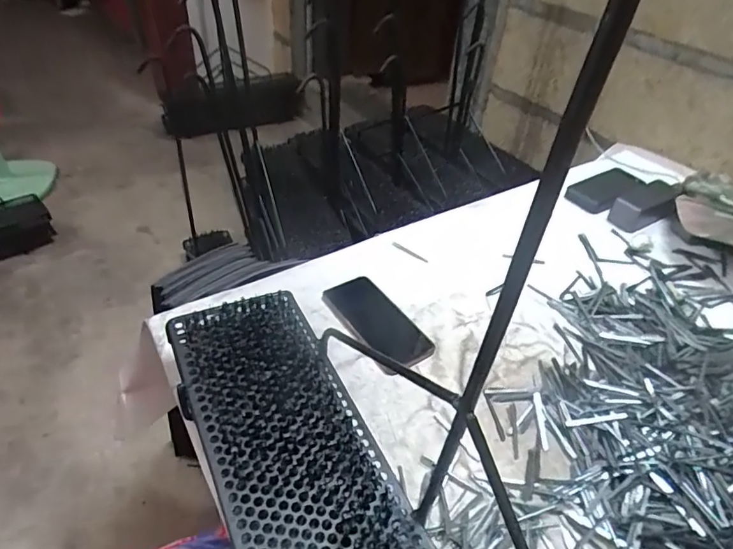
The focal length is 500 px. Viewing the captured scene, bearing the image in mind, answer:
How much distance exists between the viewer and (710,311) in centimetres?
74.6

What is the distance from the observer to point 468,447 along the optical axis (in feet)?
1.78

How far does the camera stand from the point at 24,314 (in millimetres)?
1456

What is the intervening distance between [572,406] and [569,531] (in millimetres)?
148

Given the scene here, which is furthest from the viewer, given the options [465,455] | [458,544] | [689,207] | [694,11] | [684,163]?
[684,163]

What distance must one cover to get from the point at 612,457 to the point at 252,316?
418mm

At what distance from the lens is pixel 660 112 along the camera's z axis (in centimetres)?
110.6

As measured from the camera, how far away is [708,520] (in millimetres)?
495

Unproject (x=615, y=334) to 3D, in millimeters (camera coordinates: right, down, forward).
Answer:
(342, 83, 693)

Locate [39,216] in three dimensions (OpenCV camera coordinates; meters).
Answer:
(-1.014, -0.181, 1.564)

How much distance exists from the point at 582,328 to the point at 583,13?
82.1 cm

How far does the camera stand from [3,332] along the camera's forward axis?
4.588 feet

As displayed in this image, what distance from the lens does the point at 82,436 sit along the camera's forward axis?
1164 mm

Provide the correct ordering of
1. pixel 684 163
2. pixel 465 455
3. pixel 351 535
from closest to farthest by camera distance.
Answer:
1. pixel 351 535
2. pixel 465 455
3. pixel 684 163

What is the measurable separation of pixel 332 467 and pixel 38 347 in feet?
4.17

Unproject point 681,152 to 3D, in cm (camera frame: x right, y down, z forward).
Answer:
(69.5, -27.0, 111.2)

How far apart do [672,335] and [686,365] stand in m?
0.06

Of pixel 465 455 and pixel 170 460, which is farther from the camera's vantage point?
pixel 170 460

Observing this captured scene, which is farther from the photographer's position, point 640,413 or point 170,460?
point 170,460

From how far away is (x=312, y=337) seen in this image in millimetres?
562

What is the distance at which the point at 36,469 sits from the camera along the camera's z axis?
44.15 inches

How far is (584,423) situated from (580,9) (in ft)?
3.22

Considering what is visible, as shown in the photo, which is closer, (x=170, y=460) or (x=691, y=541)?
(x=691, y=541)
